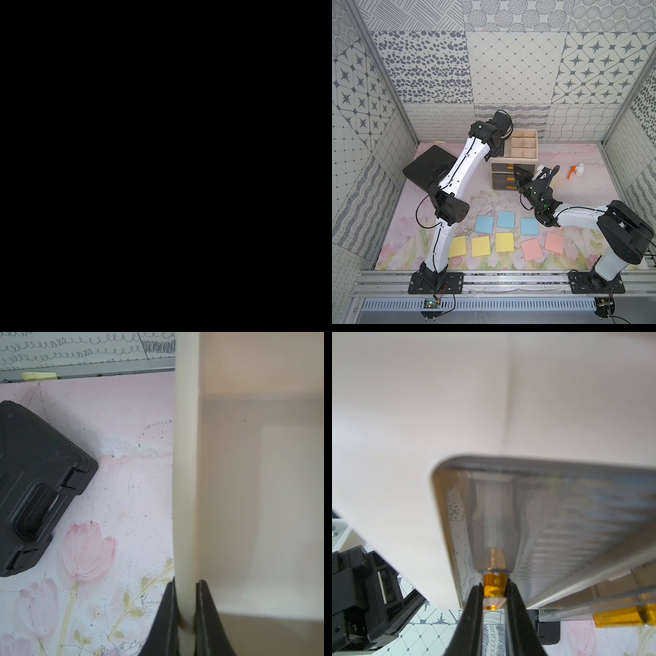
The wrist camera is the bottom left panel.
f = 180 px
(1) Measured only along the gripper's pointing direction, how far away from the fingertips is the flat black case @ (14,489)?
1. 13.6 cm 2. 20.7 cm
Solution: 2
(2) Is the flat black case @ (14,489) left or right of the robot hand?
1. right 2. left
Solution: 2
